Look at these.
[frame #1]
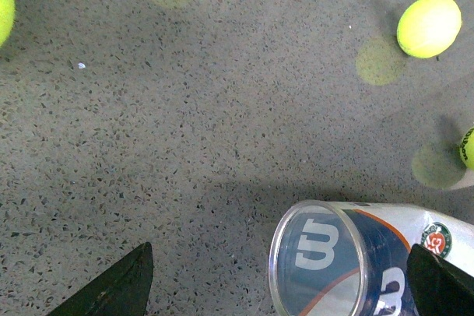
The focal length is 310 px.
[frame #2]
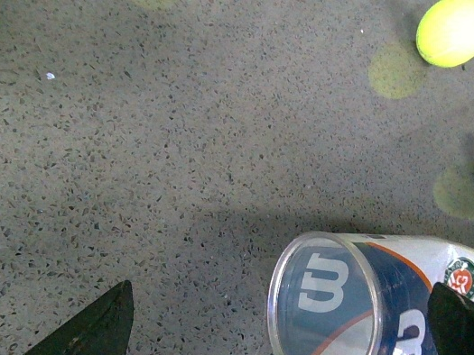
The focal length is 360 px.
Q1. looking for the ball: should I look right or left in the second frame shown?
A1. right

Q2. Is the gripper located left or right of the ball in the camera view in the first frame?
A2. left

